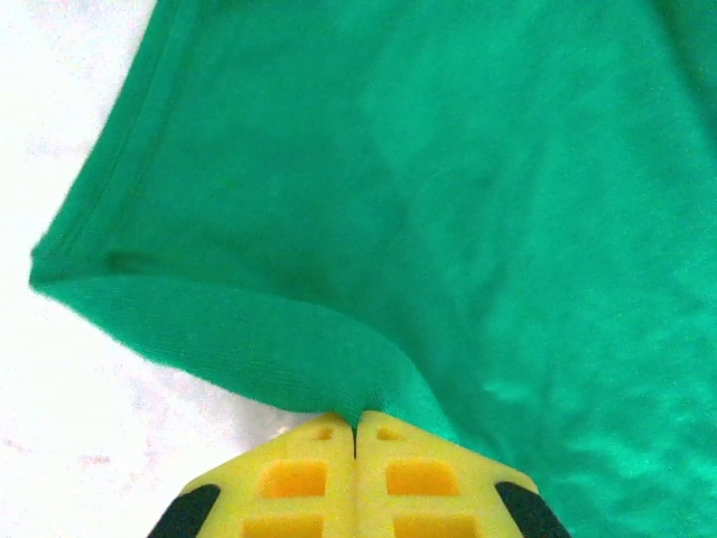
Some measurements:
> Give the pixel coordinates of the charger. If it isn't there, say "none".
none
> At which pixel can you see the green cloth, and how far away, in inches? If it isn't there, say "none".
x=370, y=387, 4.2 inches
